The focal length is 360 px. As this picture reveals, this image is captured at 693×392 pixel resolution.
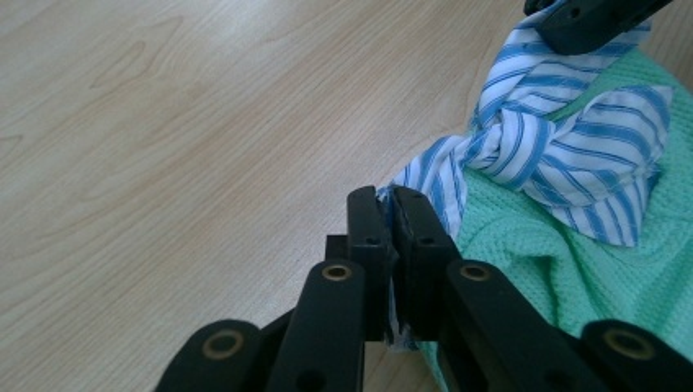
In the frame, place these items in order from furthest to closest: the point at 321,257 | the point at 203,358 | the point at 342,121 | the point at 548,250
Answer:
the point at 342,121
the point at 321,257
the point at 548,250
the point at 203,358

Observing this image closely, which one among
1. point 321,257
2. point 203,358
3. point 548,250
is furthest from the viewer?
point 321,257

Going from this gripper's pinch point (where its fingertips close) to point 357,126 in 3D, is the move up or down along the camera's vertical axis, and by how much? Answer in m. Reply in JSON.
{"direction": "up", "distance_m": 0.039}

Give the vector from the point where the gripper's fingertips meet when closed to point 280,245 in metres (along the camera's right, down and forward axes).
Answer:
(-0.037, 0.014, 0.034)

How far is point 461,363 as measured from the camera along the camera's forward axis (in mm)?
65

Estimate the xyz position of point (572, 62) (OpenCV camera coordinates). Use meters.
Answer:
(0.081, -0.047, 0.125)

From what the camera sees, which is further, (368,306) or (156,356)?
(156,356)

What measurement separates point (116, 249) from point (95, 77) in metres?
0.094

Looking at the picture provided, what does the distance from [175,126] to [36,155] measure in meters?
0.063

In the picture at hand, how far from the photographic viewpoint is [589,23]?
9.3 centimetres

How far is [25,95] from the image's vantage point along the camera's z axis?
0.566 feet

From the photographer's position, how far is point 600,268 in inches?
4.57

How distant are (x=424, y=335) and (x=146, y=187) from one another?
0.444ft

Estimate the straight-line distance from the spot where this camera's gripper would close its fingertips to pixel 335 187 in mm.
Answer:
48

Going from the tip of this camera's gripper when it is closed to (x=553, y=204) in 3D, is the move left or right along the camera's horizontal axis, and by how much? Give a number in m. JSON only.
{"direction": "right", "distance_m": 0.060}

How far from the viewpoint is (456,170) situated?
9.6 cm

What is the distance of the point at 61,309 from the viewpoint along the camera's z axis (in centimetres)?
13.6

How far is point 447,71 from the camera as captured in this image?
0.181m

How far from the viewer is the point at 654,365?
5.0cm

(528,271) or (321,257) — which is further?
(321,257)

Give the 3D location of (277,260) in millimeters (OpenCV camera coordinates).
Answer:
(-28, 27, 144)

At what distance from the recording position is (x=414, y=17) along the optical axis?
7.69 inches

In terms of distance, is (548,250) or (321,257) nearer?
(548,250)

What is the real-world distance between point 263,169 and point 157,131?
0.181ft

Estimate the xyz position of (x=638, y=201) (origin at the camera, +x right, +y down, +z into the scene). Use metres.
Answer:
(0.108, 0.002, 0.129)

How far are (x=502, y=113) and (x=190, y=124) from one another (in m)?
0.137

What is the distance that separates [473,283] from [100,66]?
205mm
